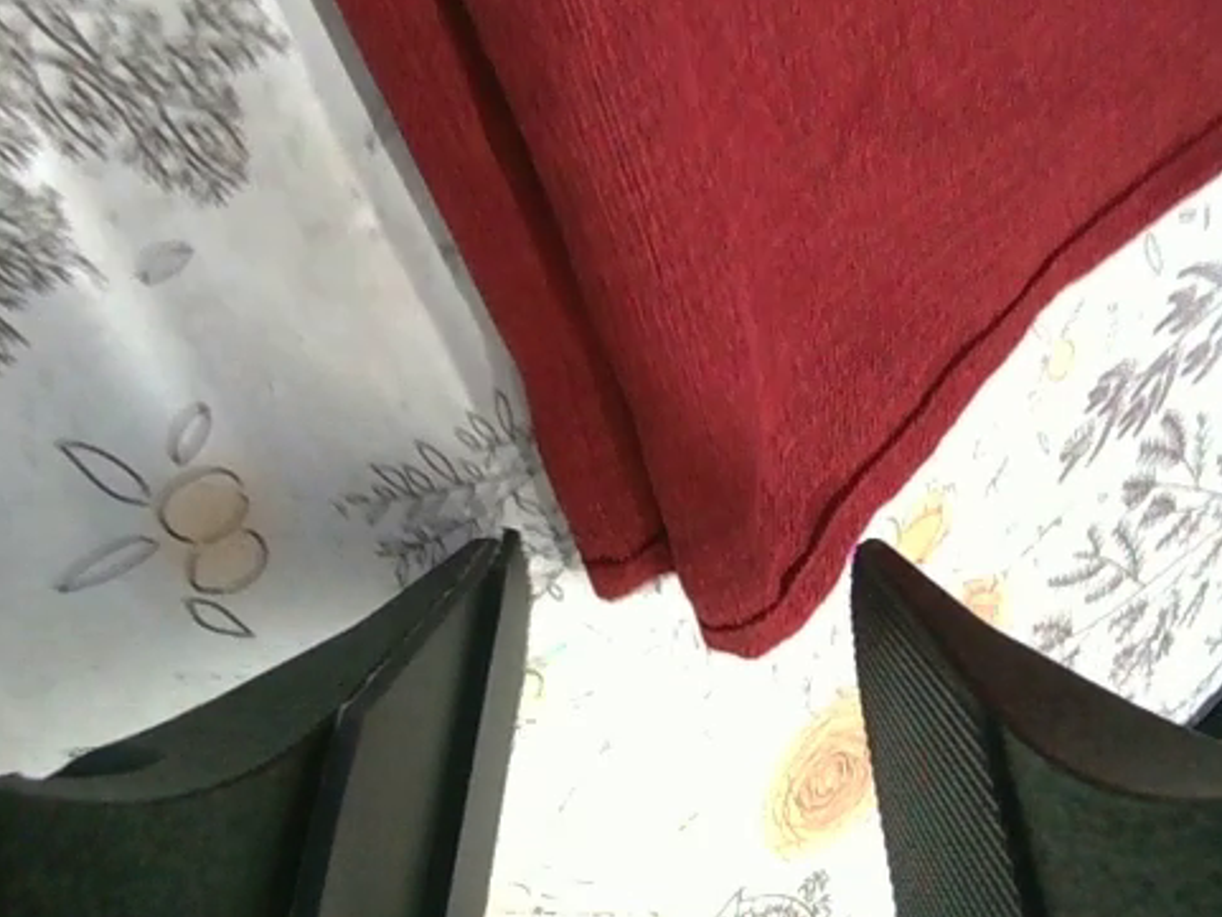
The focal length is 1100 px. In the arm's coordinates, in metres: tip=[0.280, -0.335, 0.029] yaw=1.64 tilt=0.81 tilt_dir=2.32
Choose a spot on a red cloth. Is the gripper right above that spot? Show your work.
Red cloth: pixel (819, 52)
Going straight down, the gripper lands at: (629, 520)
Error right in the image ≈ 0.034 m
Error up in the image ≈ 0.063 m
Image right, in the arm's axes = (cos(yaw), sin(yaw)) = (cos(1.64), sin(1.64)) = (-0.069, 0.998)
Image up, in the arm's axes = (-sin(yaw), cos(yaw)) = (-0.998, -0.069)
Move = error right × image right + error up × image up = 0.034 × (-0.069, 0.998) + 0.063 × (-0.998, -0.069) = (-0.065, 0.030) m
Goal = tip + move = (0.280, -0.335) + (-0.065, 0.030) = (0.215, -0.305) m
Length of the move = √((-0.065)² + 0.030²) = 0.072 m
Lined up (within 0.02 m)? 0.072 ≥ 0.02, so no
